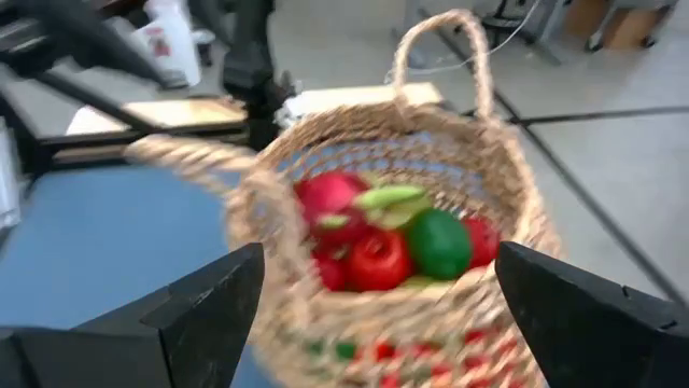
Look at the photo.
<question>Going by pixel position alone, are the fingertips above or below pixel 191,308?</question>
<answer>above</answer>
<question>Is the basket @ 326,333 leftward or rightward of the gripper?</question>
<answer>left</answer>
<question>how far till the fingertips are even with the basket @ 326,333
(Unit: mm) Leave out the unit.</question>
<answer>68</answer>
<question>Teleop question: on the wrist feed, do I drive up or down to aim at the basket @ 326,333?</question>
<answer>down</answer>
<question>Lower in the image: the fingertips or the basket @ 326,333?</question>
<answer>the basket @ 326,333</answer>
